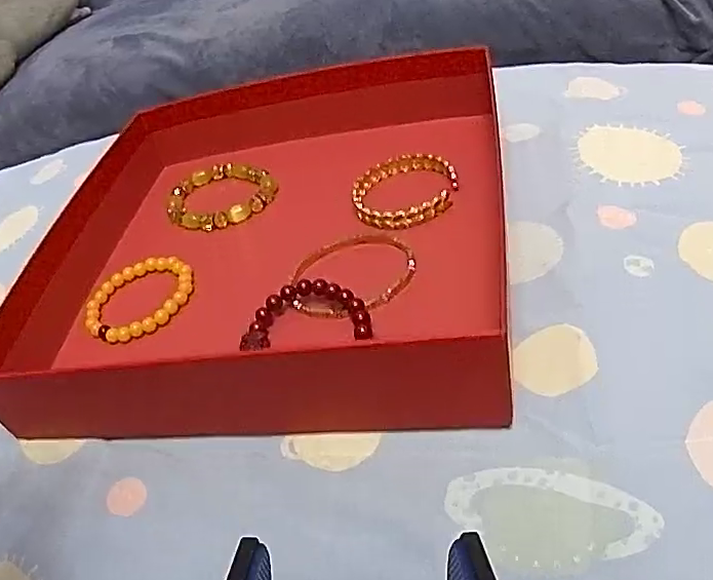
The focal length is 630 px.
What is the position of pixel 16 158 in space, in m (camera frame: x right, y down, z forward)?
(-0.591, -0.254, 0.996)

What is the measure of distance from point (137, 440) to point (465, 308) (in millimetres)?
153

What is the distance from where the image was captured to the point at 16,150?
990mm

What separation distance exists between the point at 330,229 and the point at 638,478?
203 millimetres

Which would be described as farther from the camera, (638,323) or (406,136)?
(406,136)

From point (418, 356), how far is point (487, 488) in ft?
0.17

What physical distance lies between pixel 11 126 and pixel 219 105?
784 mm

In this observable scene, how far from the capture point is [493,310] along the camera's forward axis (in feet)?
0.87

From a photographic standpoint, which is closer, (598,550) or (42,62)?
(598,550)

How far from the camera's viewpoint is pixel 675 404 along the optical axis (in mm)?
210

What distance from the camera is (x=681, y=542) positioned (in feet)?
0.57

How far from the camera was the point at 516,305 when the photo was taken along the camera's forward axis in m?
0.27

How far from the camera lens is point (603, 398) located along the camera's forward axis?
0.22 m

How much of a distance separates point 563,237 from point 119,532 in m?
0.23

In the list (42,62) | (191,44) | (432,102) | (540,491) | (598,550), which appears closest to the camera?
(598,550)

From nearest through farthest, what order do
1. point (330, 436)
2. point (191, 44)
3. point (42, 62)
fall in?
point (330, 436) < point (191, 44) < point (42, 62)

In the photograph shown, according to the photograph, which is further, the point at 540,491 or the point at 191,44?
the point at 191,44

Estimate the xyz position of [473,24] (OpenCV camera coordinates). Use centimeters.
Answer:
(15.2, -36.0, 79.0)

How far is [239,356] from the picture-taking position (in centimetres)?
21.0

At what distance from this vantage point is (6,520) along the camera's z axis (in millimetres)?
246

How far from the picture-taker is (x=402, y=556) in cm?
19.5

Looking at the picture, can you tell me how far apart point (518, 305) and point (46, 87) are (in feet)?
3.24

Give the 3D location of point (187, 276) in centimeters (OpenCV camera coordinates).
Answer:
(-9.0, -0.9, 33.1)
